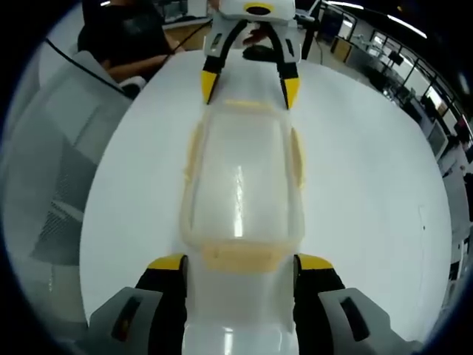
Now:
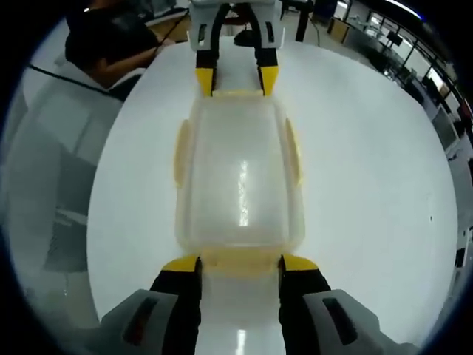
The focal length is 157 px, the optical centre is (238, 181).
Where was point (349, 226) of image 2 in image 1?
[346, 231]
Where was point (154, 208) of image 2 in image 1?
[159, 202]
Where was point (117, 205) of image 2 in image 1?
[120, 197]
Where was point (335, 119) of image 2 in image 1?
[335, 132]
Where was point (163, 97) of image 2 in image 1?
[175, 99]
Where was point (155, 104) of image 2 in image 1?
[166, 105]
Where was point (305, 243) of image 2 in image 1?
[304, 242]
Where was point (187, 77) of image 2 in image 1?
[198, 83]
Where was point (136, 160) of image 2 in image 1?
[144, 155]
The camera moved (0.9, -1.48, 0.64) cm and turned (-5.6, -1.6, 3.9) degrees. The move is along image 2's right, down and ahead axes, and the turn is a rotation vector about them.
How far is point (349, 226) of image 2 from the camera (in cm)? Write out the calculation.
Match in image 1: (346, 231)
Lens distortion: too large to triangulate
Estimated depth: about 13.0 cm
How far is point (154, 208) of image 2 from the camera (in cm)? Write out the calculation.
Match in image 1: (159, 202)
Lens distortion: too large to triangulate
Estimated depth: about 13.8 cm
